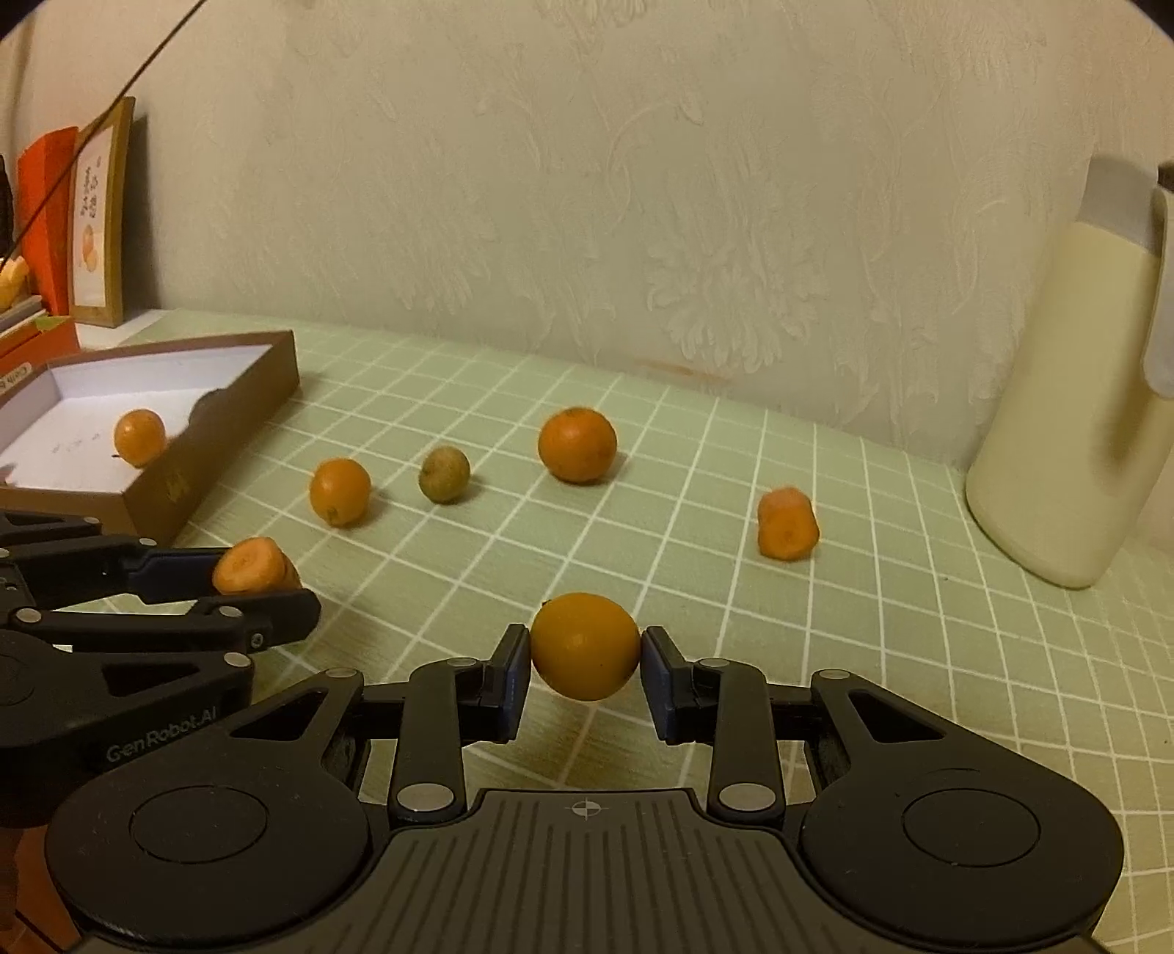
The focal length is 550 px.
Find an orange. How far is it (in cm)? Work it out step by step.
Position in the image: (577, 442)
Edge pixels: (538, 445), (616, 445)
Span in pixels = 616 − 538 = 78 px
Physical span ≈ 4.2 cm
Distance from the camera = focal length × physical span ÷ span in pixels = 550 × 4.2 ÷ 78 = 29.6 cm
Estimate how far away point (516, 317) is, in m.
0.455
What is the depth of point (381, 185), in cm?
41.9
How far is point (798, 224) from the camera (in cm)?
33.6
